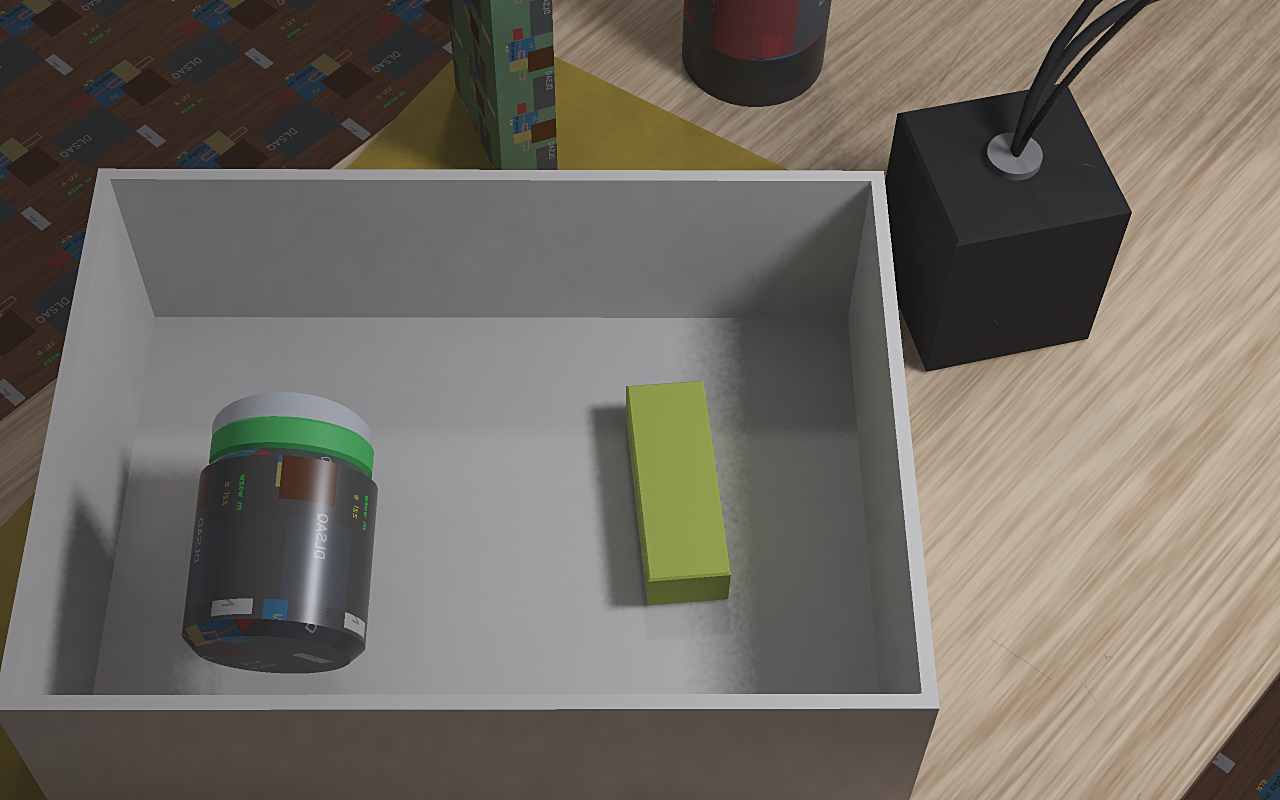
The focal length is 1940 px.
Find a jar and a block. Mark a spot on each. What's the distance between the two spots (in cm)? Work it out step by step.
Jar: at (282, 547), depth: about 83.3 cm
Block: at (676, 494), depth: about 98.7 cm
Offset across the image: about 17.3 cm
Depth offset = 98.7 - 83.3 = 15.4 cm
Straight-line distance = sqrt(offset across the image^2 + depth offset^2) = sqrt(17.3^2 + 15.4^2) = 23.2 cm
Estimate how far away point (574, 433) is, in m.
1.04
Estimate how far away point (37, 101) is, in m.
2.37
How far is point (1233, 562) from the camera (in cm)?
100.5
